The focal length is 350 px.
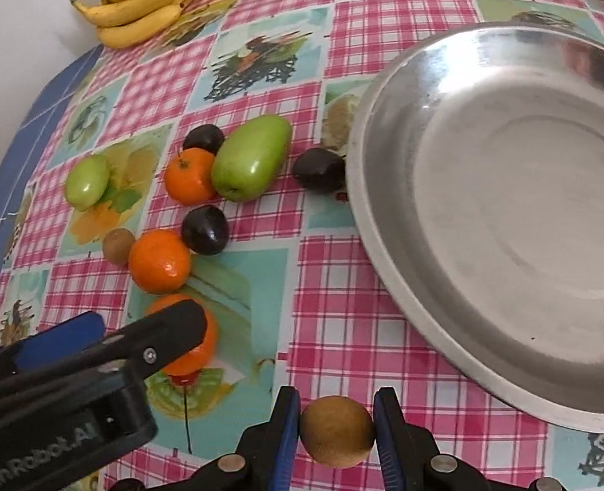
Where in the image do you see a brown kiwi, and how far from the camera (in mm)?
[336,431], 95 mm

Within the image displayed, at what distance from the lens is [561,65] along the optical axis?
0.16m

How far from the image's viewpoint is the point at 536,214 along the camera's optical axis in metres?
0.14

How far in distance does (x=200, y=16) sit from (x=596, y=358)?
1.648 ft

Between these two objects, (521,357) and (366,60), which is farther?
(366,60)

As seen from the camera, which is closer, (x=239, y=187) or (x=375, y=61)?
(x=239, y=187)

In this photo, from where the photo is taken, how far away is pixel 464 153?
0.559 ft

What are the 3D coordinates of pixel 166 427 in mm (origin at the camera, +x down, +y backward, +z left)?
(96, -164, 77)

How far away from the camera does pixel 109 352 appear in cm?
9.0

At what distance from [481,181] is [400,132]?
0.161 feet

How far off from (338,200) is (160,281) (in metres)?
0.10

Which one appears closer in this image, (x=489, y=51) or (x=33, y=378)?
(x=33, y=378)

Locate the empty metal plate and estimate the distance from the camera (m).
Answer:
[549, 209], 0.144 m

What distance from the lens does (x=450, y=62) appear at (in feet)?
0.58

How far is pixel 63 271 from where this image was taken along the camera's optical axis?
25.5 centimetres

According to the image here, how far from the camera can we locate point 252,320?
0.17 metres

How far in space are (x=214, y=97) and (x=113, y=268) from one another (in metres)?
0.15

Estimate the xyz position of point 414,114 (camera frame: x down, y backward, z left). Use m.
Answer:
(-0.074, -0.178, -0.060)

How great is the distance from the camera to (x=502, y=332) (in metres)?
0.13
